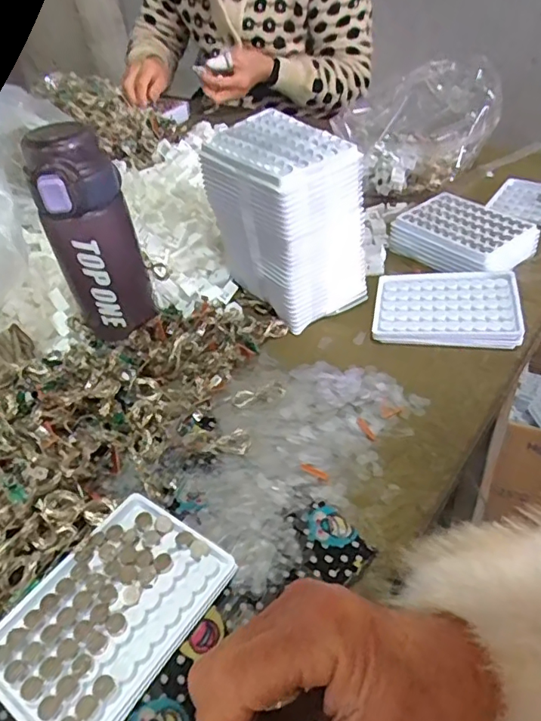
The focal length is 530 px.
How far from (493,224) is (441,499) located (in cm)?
32.5

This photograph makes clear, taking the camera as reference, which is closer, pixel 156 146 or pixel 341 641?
pixel 341 641

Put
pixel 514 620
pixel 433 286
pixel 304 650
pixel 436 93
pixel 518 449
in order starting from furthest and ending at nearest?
pixel 518 449, pixel 436 93, pixel 433 286, pixel 514 620, pixel 304 650

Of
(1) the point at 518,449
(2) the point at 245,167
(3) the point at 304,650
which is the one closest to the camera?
(3) the point at 304,650

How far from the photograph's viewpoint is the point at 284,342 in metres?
0.512

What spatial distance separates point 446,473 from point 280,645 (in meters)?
0.229

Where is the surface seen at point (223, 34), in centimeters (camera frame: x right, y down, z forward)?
(-9.7, -67.0, 108.8)

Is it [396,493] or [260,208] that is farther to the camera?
[260,208]

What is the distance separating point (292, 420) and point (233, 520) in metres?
0.097

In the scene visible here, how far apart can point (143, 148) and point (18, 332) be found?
42.7 cm

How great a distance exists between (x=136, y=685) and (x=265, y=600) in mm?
83

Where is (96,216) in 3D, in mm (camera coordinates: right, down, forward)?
(-145, -120, 442)

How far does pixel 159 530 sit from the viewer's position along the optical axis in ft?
1.140

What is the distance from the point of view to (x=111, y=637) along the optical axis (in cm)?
30.2

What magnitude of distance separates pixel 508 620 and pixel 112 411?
31.5 cm

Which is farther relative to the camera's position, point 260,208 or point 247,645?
point 260,208

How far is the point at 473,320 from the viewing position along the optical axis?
0.474 meters

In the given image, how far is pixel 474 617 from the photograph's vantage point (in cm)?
22.6

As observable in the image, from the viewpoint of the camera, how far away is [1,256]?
403mm

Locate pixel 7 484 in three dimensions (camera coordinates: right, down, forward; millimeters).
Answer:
(-162, 76, 329)

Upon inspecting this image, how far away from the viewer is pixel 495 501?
1018mm

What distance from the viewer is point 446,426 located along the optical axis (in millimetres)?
411

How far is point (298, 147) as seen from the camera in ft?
1.472
